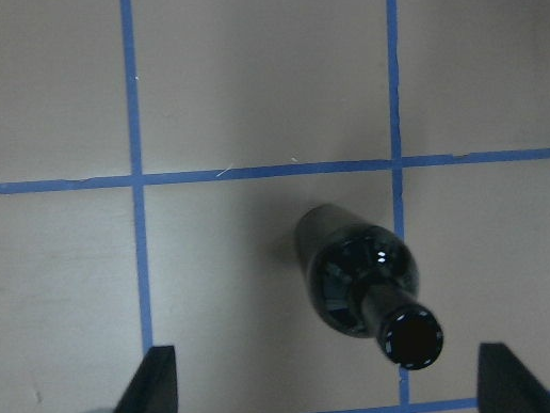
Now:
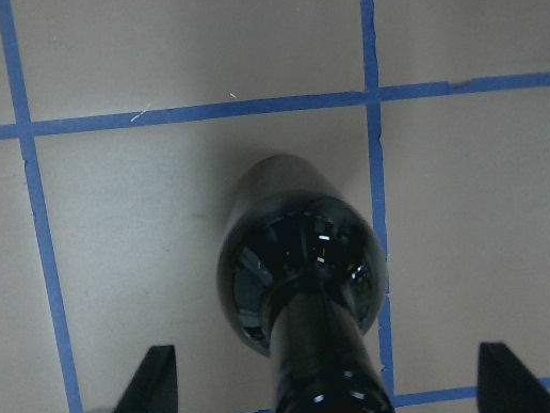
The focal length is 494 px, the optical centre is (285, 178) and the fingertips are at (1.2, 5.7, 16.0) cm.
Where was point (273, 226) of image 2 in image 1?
[346, 247]
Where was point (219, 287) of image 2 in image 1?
[309, 290]
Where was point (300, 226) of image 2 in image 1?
[364, 245]
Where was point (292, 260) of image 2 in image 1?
[362, 266]
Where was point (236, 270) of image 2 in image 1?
[323, 276]
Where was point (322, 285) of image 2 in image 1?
[385, 279]
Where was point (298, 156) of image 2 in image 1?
[341, 206]
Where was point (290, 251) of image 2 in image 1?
[359, 261]
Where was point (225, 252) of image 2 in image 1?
[314, 266]
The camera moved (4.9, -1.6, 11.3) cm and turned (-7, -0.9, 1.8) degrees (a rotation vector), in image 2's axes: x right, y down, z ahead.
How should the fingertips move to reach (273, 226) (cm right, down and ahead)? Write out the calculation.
Match in image 1: (346, 247)
Lens distortion: small
With the camera's turn undone = (346, 247) rotated by (7, 0.9, -1.8) degrees = (354, 184)
Shift in x = 354 - 273 = 81 px
Pixels from centre = 354 - 285 = 69 px
Depth = (focal length * move right - pixels from centre * move ahead) / shift = (494 * 4.9 - 69 * 11.3) / 81 = (2420.6 - 779.7) / 81 = 1640.9 / 81 = 20.3 cm
Right of the camera = (x - centre x) * depth / focal length = (273 - 285) * 20.3 / 494 = -0.5 cm
Down from the camera = (y - centre y) * depth / focal length = (226 - 178) * 20.3 / 494 = 2.0 cm
Offset = (right, down, depth) - fingertips = (-0.5, 2.0, 20.3) - (1.2, 5.7, 16.0) = (-1.7, -3.7, 4.3) cm
If I closed now, would that point be between the fingertips? no
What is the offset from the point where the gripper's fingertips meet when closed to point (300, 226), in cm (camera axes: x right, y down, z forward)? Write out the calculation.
Match in image 1: (364, 245)
Lens distortion: small
With the camera's turn undone = (364, 245) rotated by (7, 0.9, -1.8) degrees = (372, 182)
Shift in x = 372 - 300 = 72 px
Pixels from centre = 372 - 285 = 87 px
Depth = (focal length * move right - pixels from centre * move ahead) / shift = (494 * 4.9 - 87 * 11.3) / 72 = (2420.6 - 983.1) / 72 = 1437.5 / 72 = 20.0 cm
Right of the camera = (x - centre x) * depth / focal length = (300 - 285) * 20.0 / 494 = 0.6 cm
Down from the camera = (y - centre y) * depth / focal length = (226 - 178) * 20.0 / 494 = 1.9 cm
Offset = (right, down, depth) - fingertips = (0.6, 1.9, 20.0) - (1.2, 5.7, 16.0) = (-0.6, -3.8, 4.0) cm
If I closed now, would that point be between the fingertips? no
